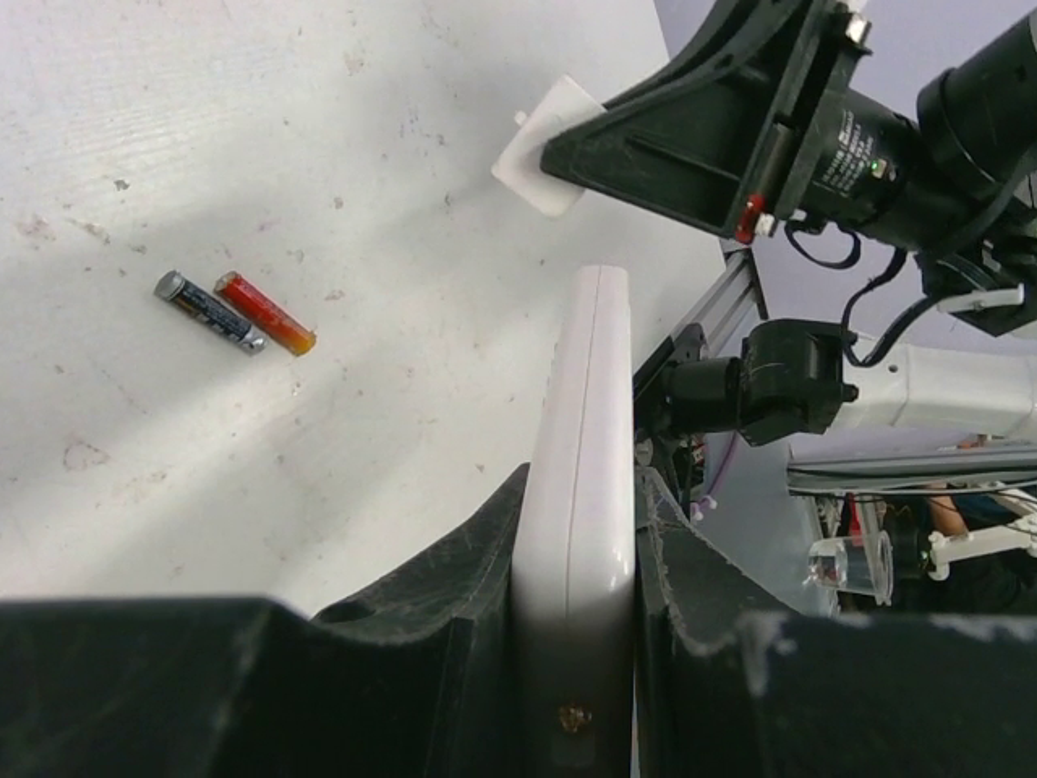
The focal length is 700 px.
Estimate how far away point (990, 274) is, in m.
0.34
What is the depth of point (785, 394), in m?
0.51
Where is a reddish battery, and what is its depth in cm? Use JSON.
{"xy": [234, 287], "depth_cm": 26.8}
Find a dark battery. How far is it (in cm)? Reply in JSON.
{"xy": [177, 290], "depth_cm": 25.0}
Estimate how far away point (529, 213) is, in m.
0.46
